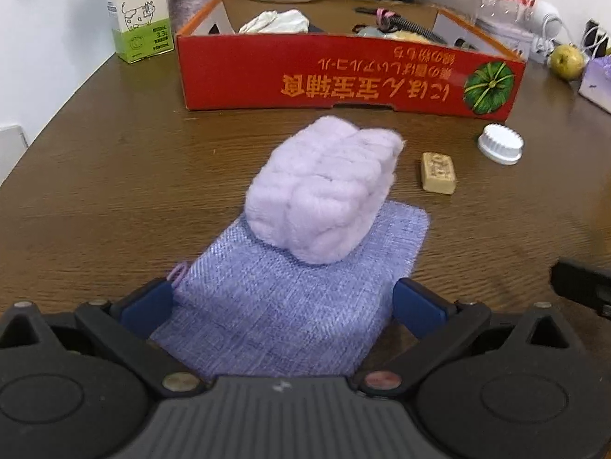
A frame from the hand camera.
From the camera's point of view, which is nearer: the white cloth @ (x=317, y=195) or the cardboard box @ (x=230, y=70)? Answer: The white cloth, it seems.
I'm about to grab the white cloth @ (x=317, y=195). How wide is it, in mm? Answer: It's about 62mm across.
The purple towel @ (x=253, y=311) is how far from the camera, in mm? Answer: About 146mm.
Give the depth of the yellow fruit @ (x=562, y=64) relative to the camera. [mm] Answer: 434mm or so.
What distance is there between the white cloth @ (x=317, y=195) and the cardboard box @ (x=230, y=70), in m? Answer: 0.172m or so.
